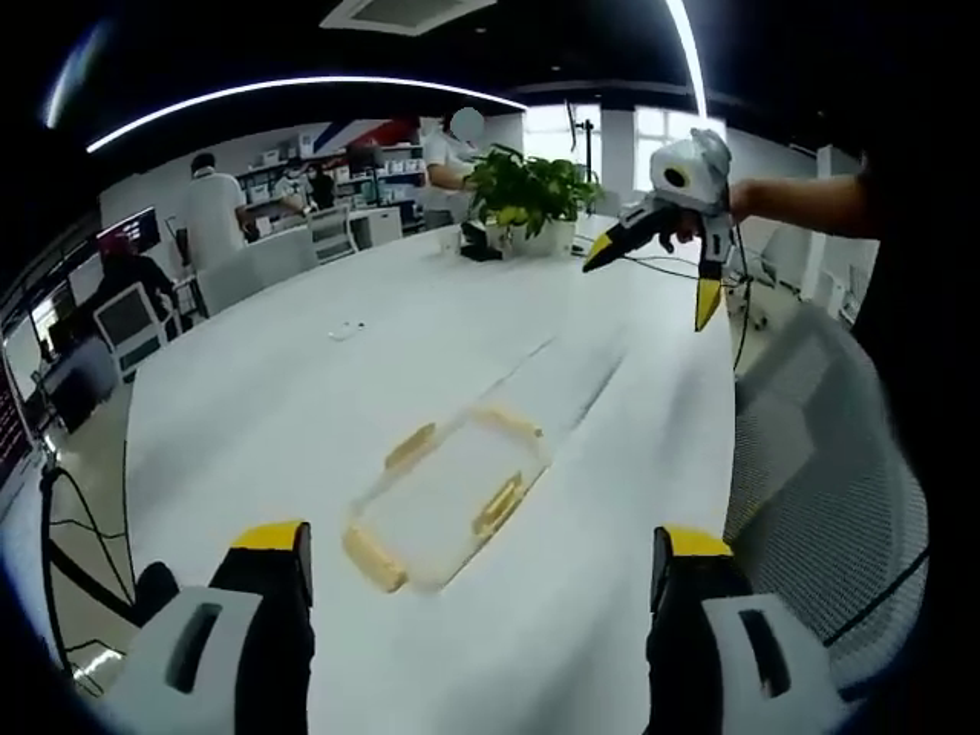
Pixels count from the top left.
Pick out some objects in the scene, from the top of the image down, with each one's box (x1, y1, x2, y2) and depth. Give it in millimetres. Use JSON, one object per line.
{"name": "green potted plant", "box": [469, 144, 602, 254], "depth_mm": 763}
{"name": "computer monitor", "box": [346, 145, 383, 176], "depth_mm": 3469}
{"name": "white office chair", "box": [308, 205, 358, 263], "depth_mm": 2809}
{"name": "white office chair", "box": [245, 227, 318, 288], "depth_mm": 896}
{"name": "white cup", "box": [436, 227, 461, 254], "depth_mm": 870}

